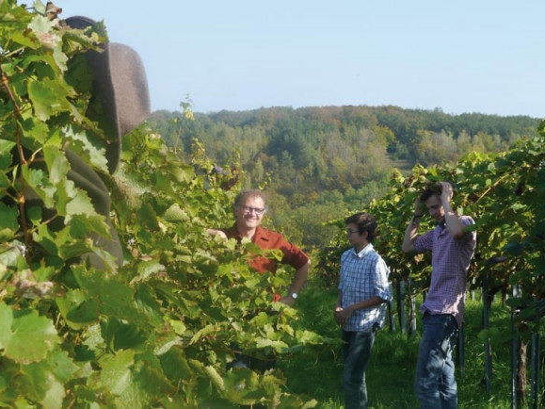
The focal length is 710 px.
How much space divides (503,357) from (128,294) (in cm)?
719

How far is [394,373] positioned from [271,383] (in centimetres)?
614

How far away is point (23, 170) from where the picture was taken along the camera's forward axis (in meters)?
1.12

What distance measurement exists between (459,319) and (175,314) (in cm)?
293

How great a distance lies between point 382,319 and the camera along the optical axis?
5.18 meters

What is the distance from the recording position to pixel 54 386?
950mm

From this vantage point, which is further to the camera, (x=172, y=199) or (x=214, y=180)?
(x=214, y=180)

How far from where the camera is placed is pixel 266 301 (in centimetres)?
309

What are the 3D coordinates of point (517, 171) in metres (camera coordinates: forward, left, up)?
(4.05, -1.40, 0.19)

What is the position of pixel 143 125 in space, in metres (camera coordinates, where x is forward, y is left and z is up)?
(1.98, 0.36, 0.22)

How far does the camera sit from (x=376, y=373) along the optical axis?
740cm

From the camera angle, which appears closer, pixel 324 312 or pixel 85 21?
pixel 85 21

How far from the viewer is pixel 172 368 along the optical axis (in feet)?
4.54

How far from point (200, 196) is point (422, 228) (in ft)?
15.8

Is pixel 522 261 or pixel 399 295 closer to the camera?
pixel 522 261

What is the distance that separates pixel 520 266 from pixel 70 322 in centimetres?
474

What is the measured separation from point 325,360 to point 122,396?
7.40 m

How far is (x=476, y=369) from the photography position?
273 inches

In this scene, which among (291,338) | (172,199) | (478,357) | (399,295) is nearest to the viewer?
(172,199)

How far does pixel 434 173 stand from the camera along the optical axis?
18.3ft

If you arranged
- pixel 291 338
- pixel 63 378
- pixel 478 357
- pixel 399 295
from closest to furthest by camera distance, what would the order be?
pixel 63 378, pixel 291 338, pixel 478 357, pixel 399 295

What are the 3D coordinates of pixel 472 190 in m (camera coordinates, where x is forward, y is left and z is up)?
(4.89, -1.38, 0.09)

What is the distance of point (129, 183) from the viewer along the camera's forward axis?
62.6 inches
